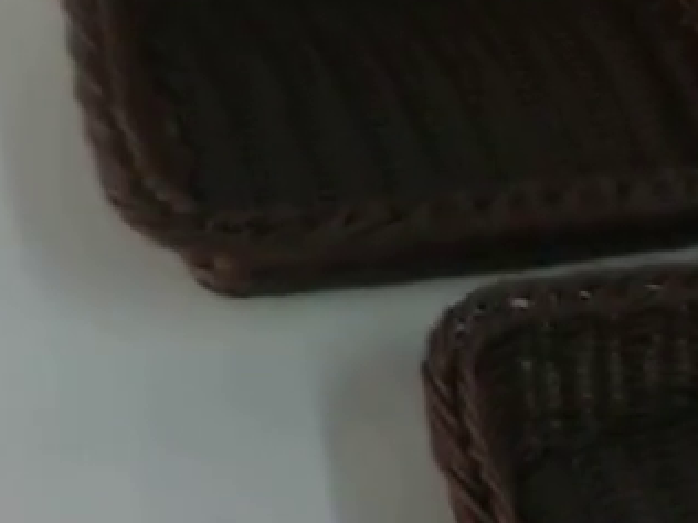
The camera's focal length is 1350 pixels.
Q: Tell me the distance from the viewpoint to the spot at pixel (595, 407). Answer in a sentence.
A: From the viewpoint of this photo, the spot at pixel (595, 407) is 447 mm away.
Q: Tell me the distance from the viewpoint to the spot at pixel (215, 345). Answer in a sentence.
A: From the viewpoint of this photo, the spot at pixel (215, 345) is 461 mm away.
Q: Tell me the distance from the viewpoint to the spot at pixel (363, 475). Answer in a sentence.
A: From the viewpoint of this photo, the spot at pixel (363, 475) is 441 mm away.
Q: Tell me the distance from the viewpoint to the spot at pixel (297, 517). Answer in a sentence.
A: From the viewpoint of this photo, the spot at pixel (297, 517) is 428 mm away.
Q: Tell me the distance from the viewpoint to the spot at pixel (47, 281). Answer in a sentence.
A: From the viewpoint of this photo, the spot at pixel (47, 281) is 466 mm away.
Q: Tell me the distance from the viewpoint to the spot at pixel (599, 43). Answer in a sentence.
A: From the viewpoint of this photo, the spot at pixel (599, 43) is 556 mm away.
